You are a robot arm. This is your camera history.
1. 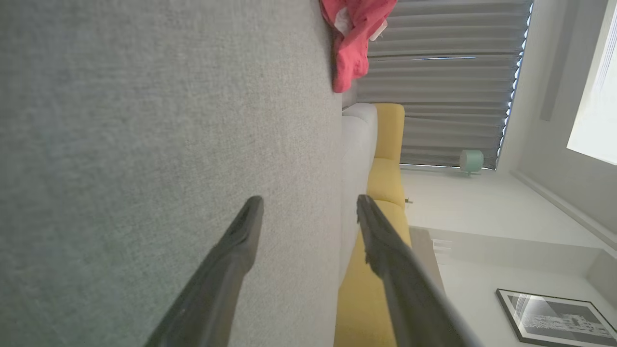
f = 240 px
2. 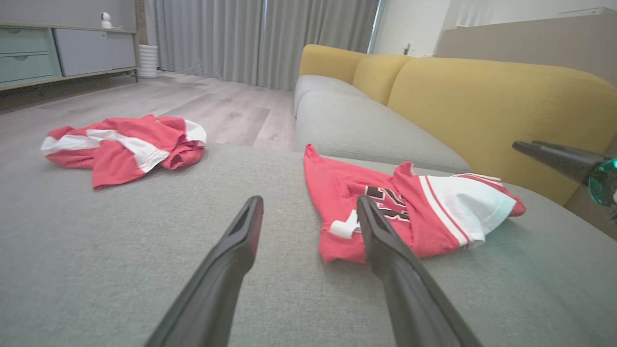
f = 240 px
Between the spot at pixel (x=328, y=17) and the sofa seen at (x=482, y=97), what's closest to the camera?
sofa seen at (x=482, y=97)
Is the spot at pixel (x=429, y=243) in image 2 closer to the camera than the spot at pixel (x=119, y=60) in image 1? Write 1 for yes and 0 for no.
0
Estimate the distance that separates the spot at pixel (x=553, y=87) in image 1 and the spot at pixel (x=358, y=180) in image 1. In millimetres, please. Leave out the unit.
3335
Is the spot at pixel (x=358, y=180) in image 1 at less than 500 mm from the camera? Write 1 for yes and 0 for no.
0
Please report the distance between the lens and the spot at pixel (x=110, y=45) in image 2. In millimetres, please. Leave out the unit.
1979
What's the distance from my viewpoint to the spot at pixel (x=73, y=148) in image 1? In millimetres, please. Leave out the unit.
76
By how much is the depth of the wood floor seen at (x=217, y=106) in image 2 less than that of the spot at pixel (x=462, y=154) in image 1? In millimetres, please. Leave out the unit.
908
